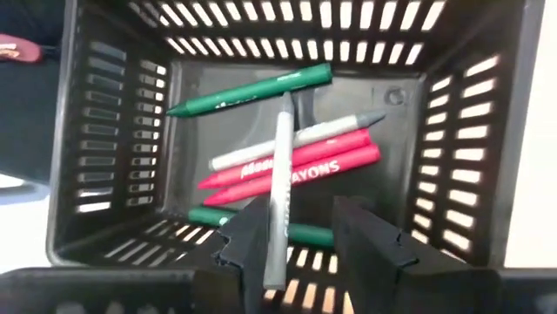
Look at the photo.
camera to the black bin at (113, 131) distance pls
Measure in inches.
5.1 in
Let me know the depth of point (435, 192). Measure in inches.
4.3 in
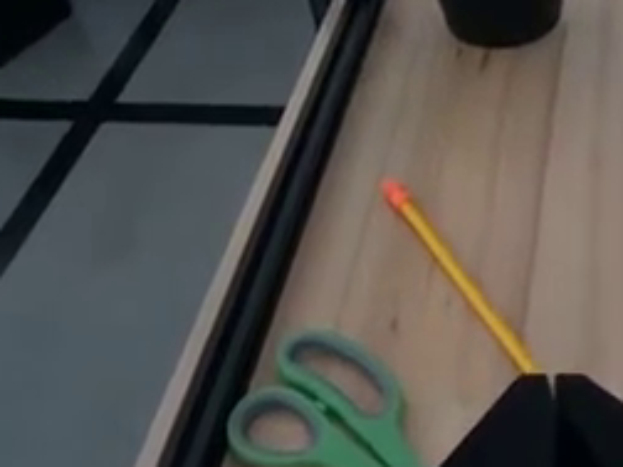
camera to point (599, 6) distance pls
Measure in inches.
21.3 in
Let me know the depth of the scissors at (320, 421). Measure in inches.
14.4 in
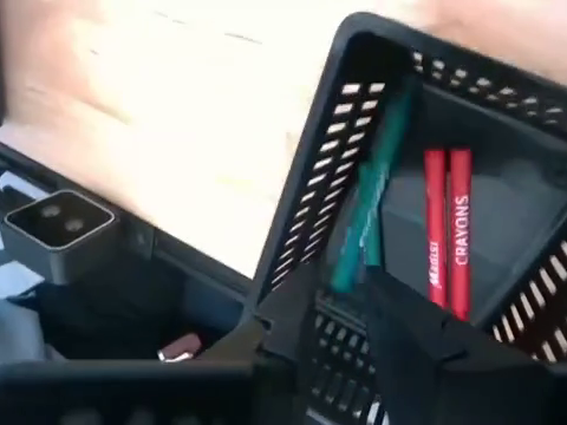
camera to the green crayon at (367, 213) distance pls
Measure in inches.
6.7 in
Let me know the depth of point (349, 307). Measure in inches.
7.8 in
